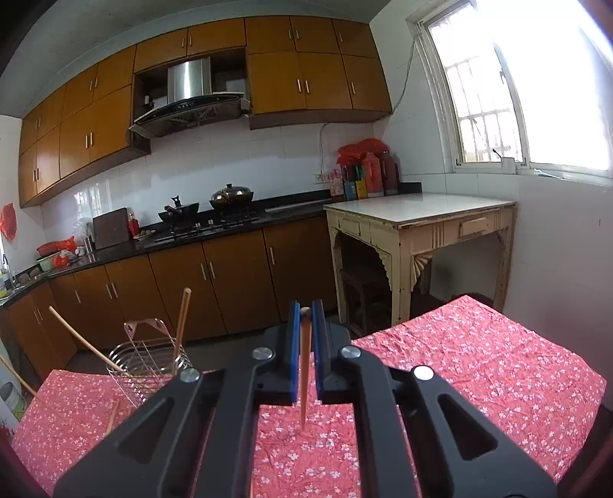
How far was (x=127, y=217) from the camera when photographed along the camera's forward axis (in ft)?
5.171

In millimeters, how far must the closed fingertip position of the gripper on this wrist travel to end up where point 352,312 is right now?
1386

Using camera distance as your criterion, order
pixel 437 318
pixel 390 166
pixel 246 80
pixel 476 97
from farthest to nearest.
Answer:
pixel 390 166 > pixel 246 80 > pixel 476 97 > pixel 437 318

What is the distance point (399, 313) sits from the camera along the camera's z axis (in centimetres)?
76.5

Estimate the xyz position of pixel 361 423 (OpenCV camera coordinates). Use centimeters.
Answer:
(1.5, 4.7, 5.0)

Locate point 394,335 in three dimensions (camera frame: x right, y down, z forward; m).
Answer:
(0.188, 0.182, 0.453)

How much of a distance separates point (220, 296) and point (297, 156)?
49.84 inches

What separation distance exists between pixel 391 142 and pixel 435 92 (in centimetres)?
66.3

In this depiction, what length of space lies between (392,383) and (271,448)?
29.4 centimetres

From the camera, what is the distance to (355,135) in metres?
1.946

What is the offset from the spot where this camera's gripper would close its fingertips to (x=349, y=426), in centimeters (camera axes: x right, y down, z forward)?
(6.2, 21.5, 13.5)

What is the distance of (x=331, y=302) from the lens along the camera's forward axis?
63.70 inches

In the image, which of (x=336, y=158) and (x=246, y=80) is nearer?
(x=246, y=80)

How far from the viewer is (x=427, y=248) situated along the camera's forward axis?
721 millimetres

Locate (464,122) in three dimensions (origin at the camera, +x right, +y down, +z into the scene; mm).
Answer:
(1094, -878, 1167)

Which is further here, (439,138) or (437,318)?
(439,138)

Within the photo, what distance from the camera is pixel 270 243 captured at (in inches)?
55.34

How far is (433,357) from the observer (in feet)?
1.190

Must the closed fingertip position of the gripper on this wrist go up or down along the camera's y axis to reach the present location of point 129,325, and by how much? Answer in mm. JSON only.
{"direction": "down", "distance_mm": 85}

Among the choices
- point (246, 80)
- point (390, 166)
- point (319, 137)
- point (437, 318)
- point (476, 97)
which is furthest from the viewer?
point (319, 137)

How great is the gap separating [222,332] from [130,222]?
1.204m

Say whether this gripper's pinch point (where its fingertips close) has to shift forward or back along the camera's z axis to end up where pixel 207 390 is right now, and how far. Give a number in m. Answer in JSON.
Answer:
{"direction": "back", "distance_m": 0.065}

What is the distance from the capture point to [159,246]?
4.046 ft

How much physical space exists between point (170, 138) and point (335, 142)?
4.680 ft

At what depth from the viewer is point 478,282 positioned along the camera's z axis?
121.0cm

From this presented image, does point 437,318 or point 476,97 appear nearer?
point 437,318

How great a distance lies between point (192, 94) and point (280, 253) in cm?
131.1
